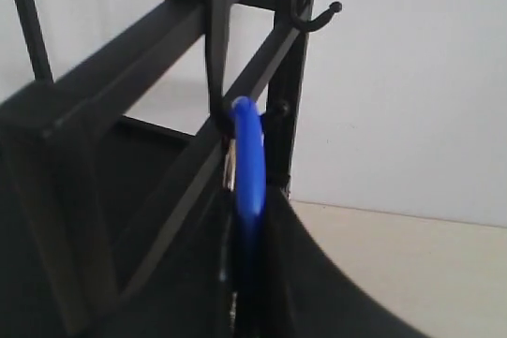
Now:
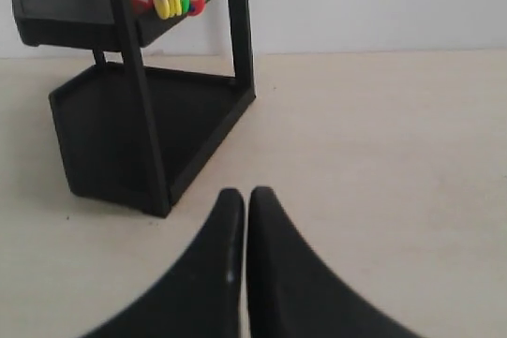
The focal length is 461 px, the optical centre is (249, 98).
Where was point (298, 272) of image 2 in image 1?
on the gripper
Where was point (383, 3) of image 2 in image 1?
[446, 176]
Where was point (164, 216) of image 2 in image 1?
out of view
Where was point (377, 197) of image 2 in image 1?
out of view
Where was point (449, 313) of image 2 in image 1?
out of view
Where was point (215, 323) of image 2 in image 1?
on the gripper
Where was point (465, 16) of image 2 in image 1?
out of view
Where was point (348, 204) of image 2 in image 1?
out of view
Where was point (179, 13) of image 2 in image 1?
out of view
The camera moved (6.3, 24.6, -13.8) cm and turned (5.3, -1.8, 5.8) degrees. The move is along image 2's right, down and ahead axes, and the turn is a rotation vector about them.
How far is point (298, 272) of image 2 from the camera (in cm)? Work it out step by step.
Same point in image 1: it moves with the camera, so can't triangulate
Depth ≈ 7.8 cm
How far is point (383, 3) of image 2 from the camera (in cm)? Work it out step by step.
Same point in image 1: (446, 176)
Lens distortion: small
Corrected for the turn = (446, 176) rotated by (-5.3, 1.8, -5.8) degrees = (477, 200)
Disparity in y = 200 - 3 = 197 px
Pixels from centre = 200 - 98 = 102 px
Depth = (focal length × move down - pixels from centre × move ahead) / disparity = (461 × 24.6 - 102 × (-13.8)) / 197 = (11340.6 - (-1407.6)) / 197 = 12748.2 / 197 = 64.7 cm
